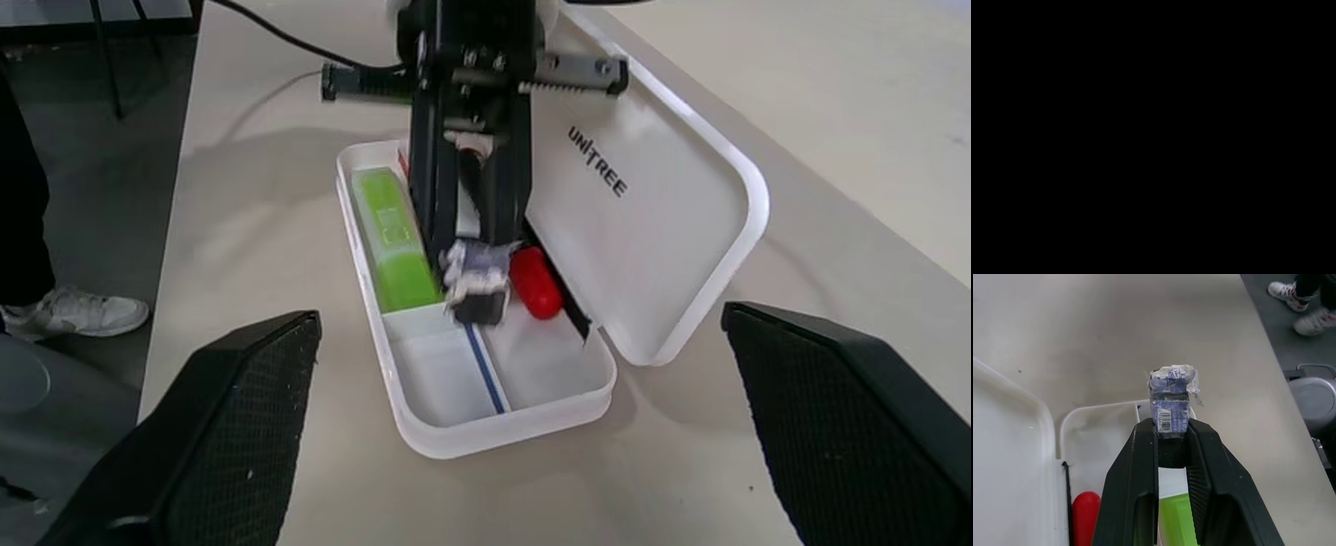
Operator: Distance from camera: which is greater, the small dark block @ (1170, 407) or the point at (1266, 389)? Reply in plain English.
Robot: Probably the point at (1266, 389).
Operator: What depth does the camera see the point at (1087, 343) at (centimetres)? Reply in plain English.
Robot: Estimated at 19.0 centimetres.
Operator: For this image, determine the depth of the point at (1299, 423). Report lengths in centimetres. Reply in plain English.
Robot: Its depth is about 18.8 centimetres.
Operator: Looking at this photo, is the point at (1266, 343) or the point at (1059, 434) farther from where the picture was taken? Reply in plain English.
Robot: The point at (1266, 343).
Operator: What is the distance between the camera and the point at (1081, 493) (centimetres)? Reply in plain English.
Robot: It's 13.7 centimetres away.
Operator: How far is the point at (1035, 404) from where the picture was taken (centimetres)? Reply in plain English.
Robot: The point at (1035, 404) sits about 15.5 centimetres away.
